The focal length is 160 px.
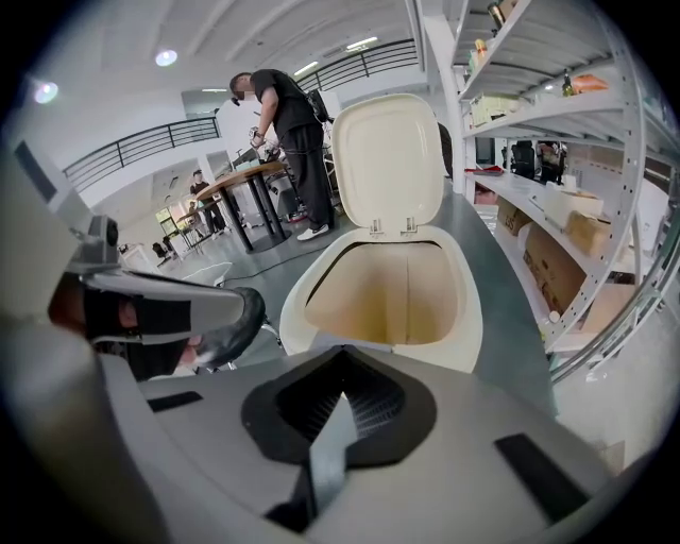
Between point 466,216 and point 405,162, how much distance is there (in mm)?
1315

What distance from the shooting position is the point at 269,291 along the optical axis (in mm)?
918

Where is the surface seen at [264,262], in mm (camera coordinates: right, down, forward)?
(-665, -44, 1281)

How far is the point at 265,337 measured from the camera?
0.628 metres

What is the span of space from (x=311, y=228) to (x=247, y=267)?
0.673m

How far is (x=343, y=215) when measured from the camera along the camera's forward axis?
5.959ft

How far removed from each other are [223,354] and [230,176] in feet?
4.002

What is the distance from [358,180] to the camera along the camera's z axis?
0.279 metres

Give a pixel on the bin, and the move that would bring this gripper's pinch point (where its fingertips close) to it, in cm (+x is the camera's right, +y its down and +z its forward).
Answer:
(308, 277), offset (-4.1, -3.9, 11.8)

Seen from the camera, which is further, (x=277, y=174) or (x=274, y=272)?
(x=277, y=174)

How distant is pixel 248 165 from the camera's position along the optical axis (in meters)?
1.078

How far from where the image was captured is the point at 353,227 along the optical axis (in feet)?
4.682

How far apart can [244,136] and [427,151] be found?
196.23 inches

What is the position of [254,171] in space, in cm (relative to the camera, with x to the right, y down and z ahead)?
(-70.9, -77.7, 108.6)

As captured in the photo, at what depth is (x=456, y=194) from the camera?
164.4 centimetres

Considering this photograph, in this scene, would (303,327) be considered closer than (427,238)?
Yes

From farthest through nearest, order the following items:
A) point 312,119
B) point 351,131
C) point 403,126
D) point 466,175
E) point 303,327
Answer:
point 466,175, point 312,119, point 351,131, point 403,126, point 303,327

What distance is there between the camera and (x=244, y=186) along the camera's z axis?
86.81 inches
